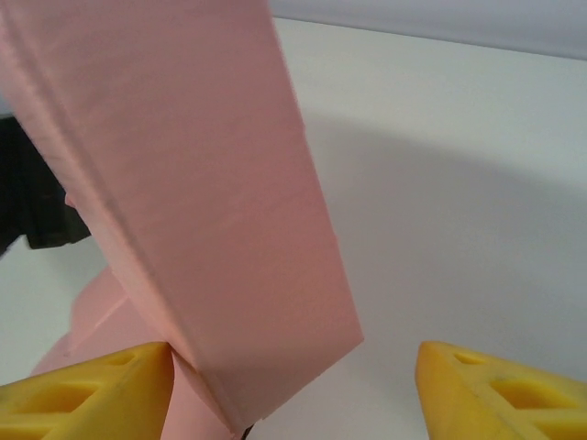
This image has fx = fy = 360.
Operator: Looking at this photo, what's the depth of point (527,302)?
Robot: 23.7 centimeters
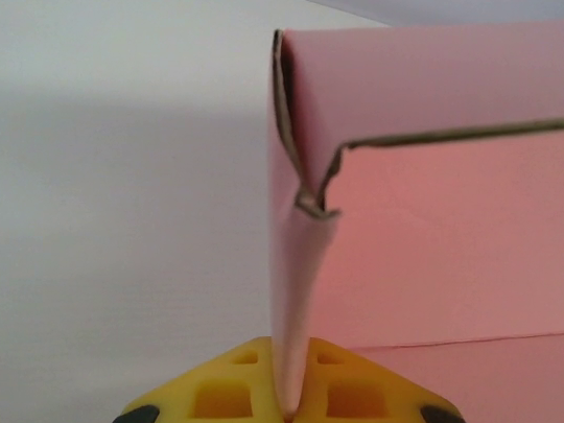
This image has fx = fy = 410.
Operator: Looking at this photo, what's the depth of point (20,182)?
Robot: 20.0 centimeters
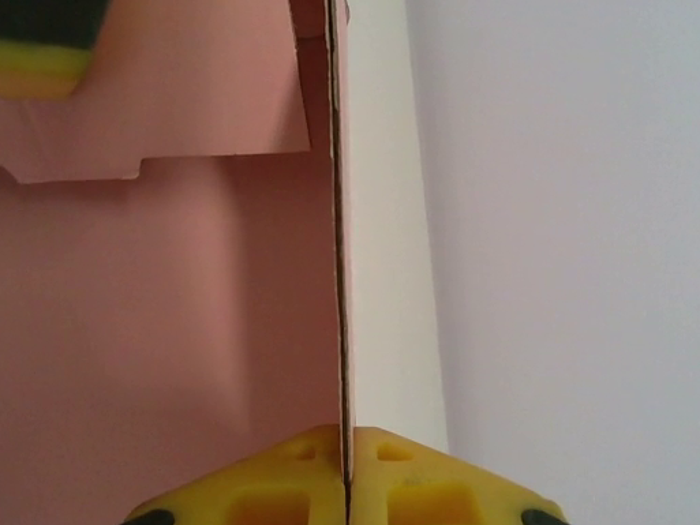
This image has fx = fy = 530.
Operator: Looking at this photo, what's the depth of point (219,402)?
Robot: 14.0 centimeters
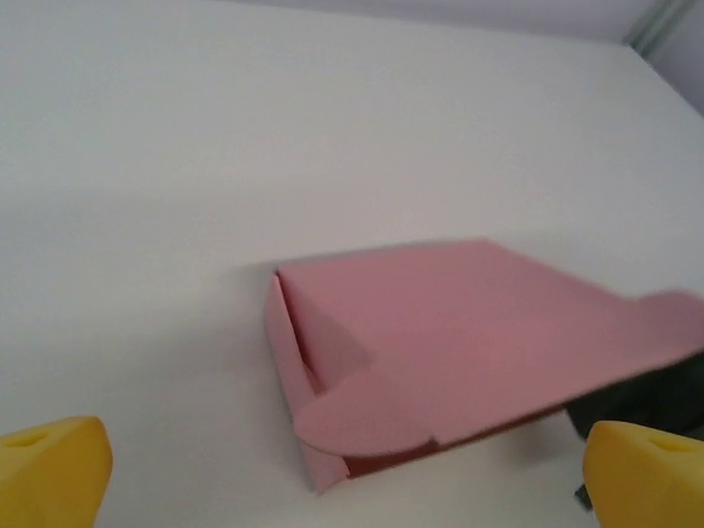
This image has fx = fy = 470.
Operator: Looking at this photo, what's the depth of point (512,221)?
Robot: 39.0 centimeters
